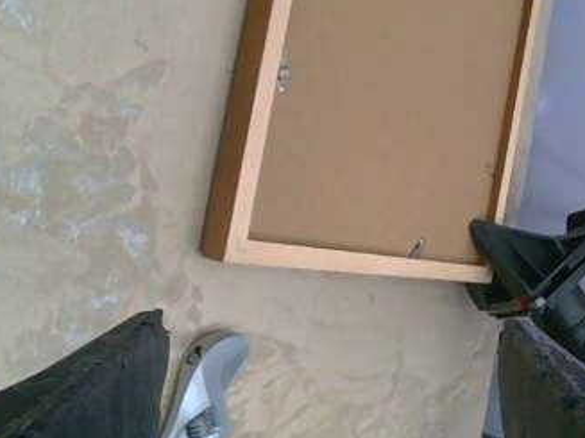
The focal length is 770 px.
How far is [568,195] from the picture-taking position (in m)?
0.88

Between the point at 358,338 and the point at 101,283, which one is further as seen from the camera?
the point at 358,338

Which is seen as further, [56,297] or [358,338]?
[358,338]

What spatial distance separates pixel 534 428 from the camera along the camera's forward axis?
0.11m

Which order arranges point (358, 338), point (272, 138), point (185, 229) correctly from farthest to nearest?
1. point (358, 338)
2. point (272, 138)
3. point (185, 229)

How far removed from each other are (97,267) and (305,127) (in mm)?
175

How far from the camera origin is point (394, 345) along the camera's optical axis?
26.28 inches

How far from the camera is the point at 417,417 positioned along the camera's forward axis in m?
0.73

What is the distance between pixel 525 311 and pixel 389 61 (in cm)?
26.5

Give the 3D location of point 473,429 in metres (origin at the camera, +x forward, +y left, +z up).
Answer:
(0.843, -0.202, -0.235)

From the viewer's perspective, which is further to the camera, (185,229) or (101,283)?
(185,229)

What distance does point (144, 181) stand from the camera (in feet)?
1.39

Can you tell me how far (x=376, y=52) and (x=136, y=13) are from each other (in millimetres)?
220

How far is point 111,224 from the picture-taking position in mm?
412

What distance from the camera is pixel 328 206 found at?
1.817 feet

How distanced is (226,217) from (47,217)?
0.11 metres

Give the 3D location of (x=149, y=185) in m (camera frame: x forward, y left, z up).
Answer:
(0.427, 0.076, 0.019)

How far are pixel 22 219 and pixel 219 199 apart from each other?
124 millimetres

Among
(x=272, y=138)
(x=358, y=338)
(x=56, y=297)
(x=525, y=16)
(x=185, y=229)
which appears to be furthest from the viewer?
(x=525, y=16)

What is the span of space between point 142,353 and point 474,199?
25.19 inches

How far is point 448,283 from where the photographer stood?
0.73 meters

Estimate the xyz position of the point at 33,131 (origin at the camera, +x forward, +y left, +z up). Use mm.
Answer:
(369, 119, 41)

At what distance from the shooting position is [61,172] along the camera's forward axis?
384 millimetres
